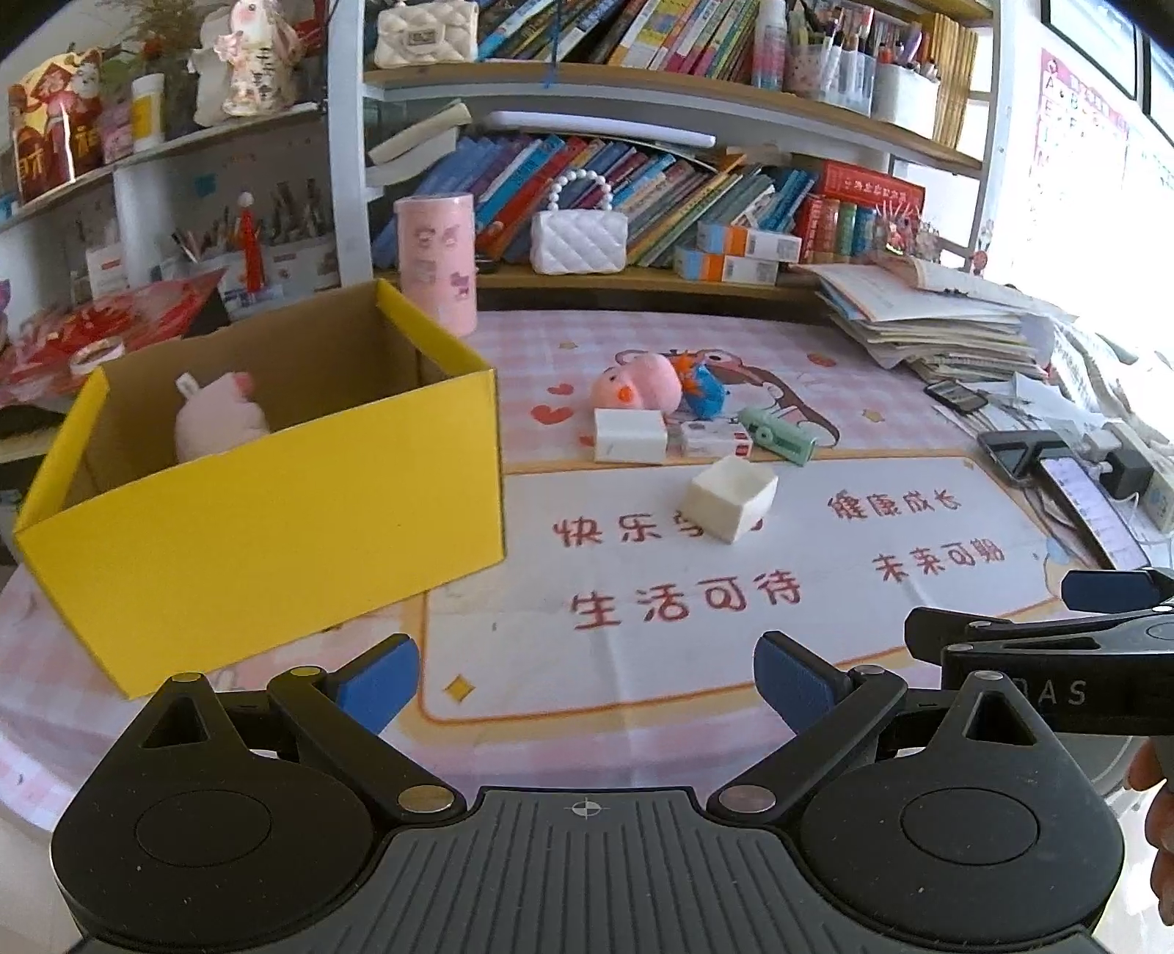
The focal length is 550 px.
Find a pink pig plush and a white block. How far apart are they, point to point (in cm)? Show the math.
Pink pig plush: pixel (637, 382), depth ≈ 41.5 cm
White block: pixel (629, 434), depth ≈ 38.3 cm
Difference in the image plane ≈ 4.5 cm
Depth difference = 41.5 - 38.3 = 3.2 cm
Straight-line distance = sqrt(difference in the image plane^2 + depth difference^2) = sqrt(4.5^2 + 3.2^2) = 5.5 cm
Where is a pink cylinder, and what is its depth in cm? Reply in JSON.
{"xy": [435, 261], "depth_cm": 51.5}
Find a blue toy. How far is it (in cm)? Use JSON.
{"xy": [705, 390], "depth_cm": 43.8}
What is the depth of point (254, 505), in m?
0.199
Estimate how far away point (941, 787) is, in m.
0.054
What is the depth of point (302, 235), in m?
0.703
